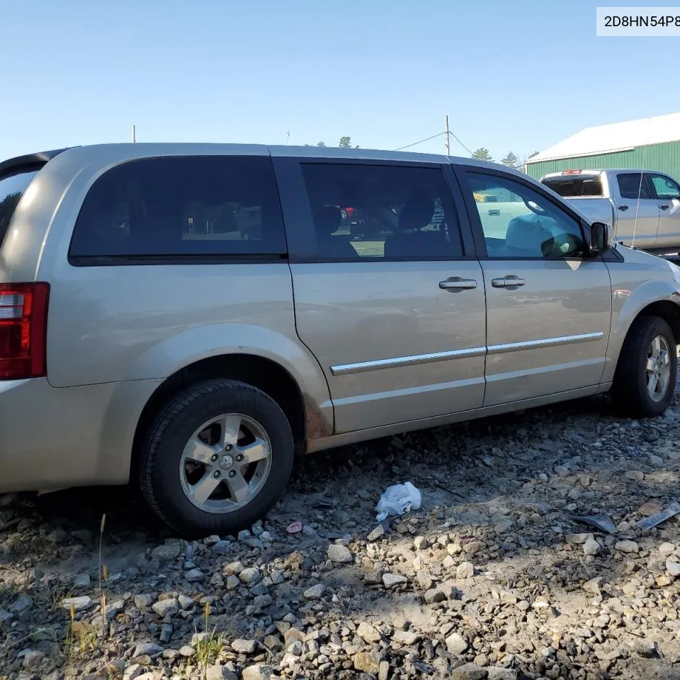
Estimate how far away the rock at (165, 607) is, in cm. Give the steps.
Opposite edges: (151, 606), (179, 606)
Real size ≈ 10.9 cm
Size in the image = 179 - 151 = 28 px
Focal length ≈ 750 px
Distance = focal length · real size / size in the image = 750 · 10.9 / 28 = 292.0 cm
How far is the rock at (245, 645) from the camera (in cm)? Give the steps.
Opposite edges: (230, 644), (256, 648)
Real size ≈ 9.3 cm
Size in the image = √((256 - 230)² + (648 - 644)²) = 26 px
Distance = focal length · real size / size in the image = 750 · 9.3 / 26 = 268.3 cm
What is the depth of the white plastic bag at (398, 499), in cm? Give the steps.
Opposite edges: (375, 508), (420, 493)
Real size ≈ 25.0 cm
Size in the image = √((420 - 375)² + (508 - 493)²) = 47 px
Distance = focal length · real size / size in the image = 750 · 25.0 / 47 = 398.9 cm
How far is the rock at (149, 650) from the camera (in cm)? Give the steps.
Opposite edges: (133, 651), (163, 649)
Real size ≈ 10.8 cm
Size in the image = √((163 - 133)² + (651 - 649)²) = 30 px
Distance = focal length · real size / size in the image = 750 · 10.8 / 30 = 270.0 cm
